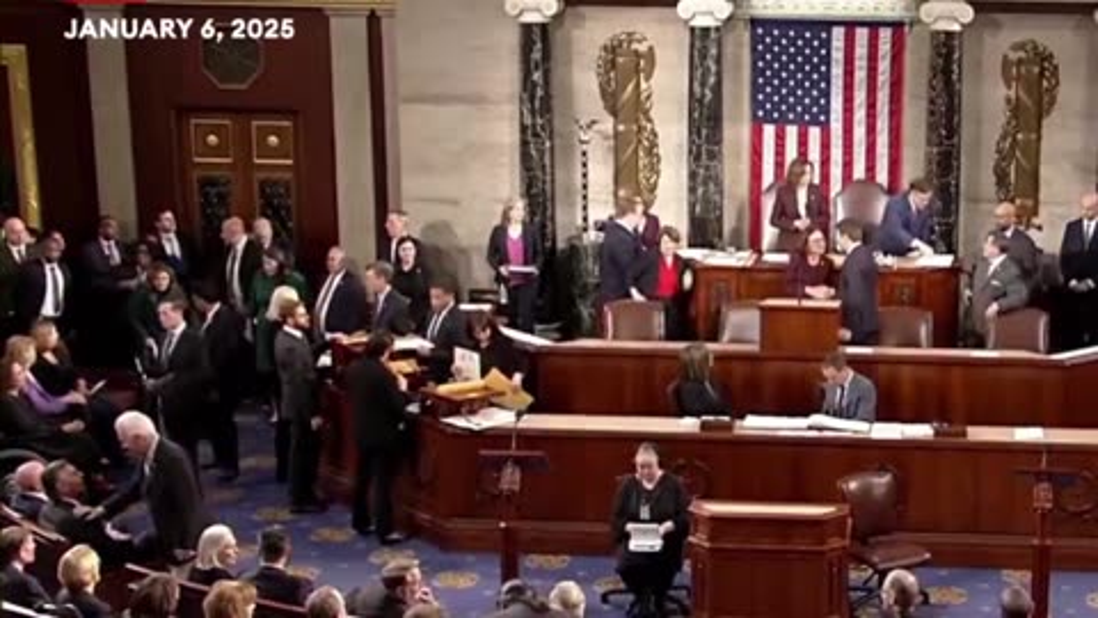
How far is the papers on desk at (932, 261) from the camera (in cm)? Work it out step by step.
Endpoints: (914, 260), (955, 260)
Physical size ≈ 33.4 cm
Size in pixels = 955 − 914 = 41 px
Focal length ≈ 1820 px
Depth = focal length × physical size / size in pixels = 1820 × 33.4 / 41 = 1482.6 cm
